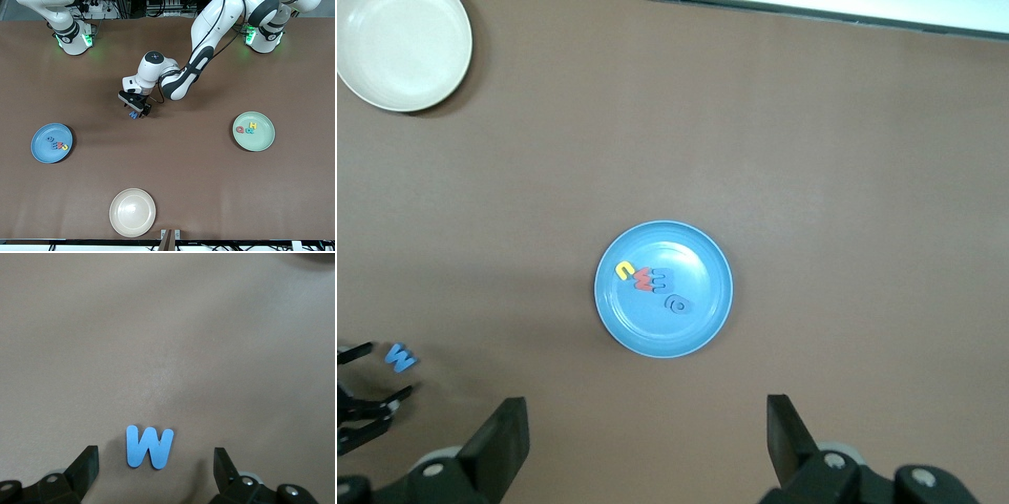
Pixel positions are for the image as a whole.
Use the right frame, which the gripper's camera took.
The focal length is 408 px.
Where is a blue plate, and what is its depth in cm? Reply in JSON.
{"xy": [662, 328], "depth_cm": 60.0}
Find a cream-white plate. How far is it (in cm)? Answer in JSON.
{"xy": [402, 48], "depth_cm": 57.6}
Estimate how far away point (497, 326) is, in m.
0.603
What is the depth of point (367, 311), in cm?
60.0
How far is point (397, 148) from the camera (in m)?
0.591
